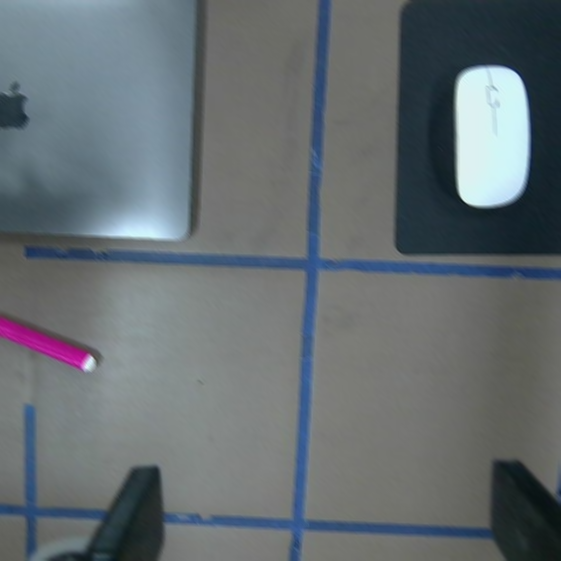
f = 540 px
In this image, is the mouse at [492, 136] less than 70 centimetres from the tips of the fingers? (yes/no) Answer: Yes
